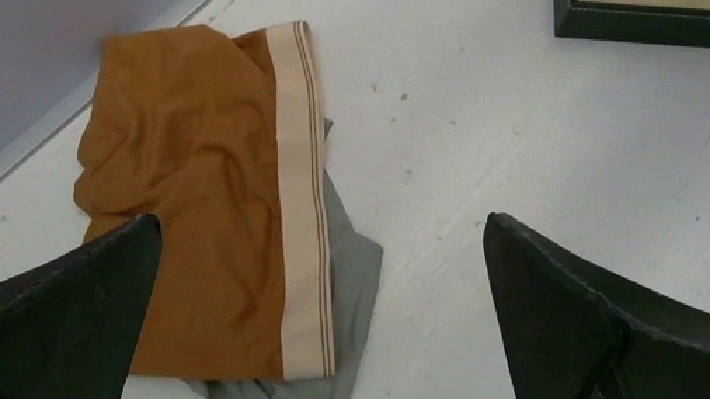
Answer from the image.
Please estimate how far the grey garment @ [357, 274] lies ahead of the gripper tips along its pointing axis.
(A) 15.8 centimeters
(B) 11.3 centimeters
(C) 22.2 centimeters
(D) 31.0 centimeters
(B)
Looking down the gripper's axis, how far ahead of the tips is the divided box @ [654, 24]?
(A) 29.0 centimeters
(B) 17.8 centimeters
(A)
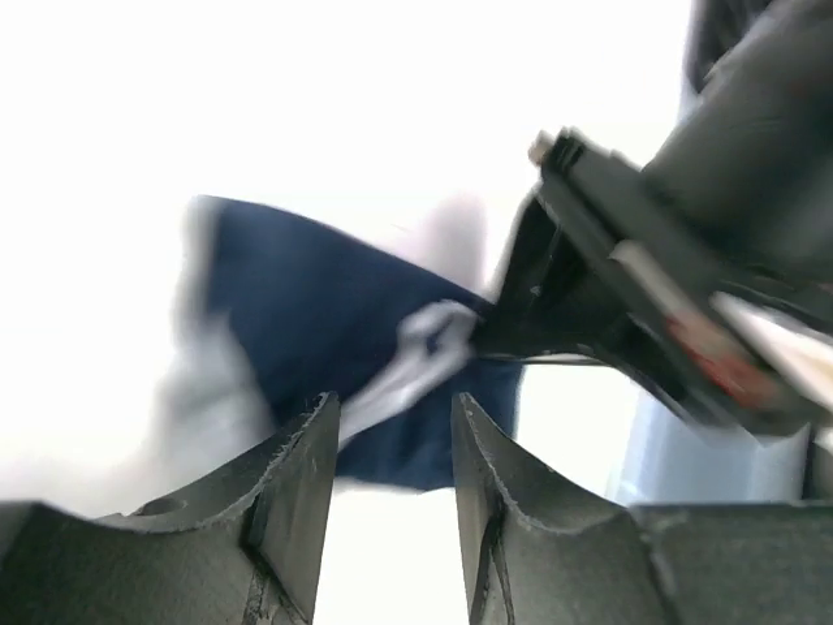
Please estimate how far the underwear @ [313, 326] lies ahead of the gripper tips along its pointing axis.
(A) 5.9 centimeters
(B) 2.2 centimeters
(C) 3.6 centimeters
(C)
